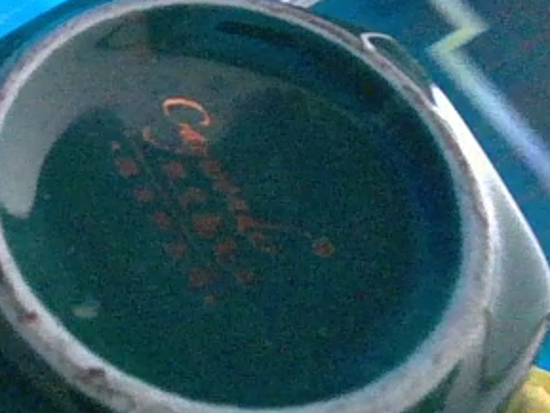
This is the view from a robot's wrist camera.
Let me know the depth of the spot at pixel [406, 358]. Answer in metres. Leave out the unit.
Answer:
0.071
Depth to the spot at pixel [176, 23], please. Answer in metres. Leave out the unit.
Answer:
0.091
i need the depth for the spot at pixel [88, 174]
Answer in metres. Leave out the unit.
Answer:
0.081
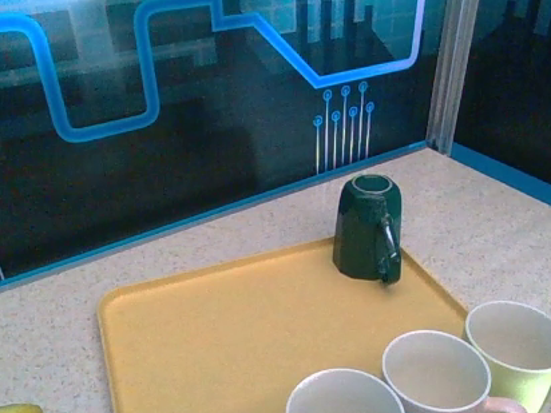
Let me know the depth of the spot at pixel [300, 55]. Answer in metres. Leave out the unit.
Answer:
0.784
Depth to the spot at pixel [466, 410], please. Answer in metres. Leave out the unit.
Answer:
0.347
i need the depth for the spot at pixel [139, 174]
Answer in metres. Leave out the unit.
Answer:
0.720
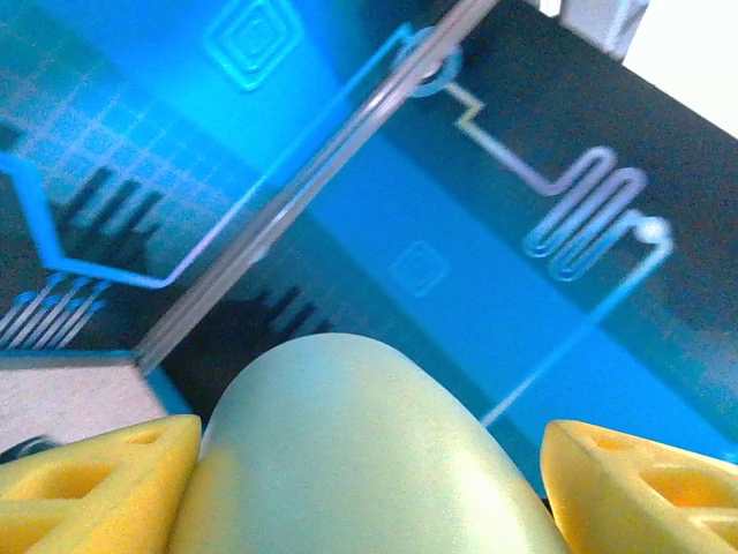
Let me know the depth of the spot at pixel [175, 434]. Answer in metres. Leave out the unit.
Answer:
0.080
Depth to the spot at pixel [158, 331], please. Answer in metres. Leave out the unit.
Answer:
0.833
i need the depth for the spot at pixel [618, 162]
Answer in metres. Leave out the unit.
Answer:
0.687
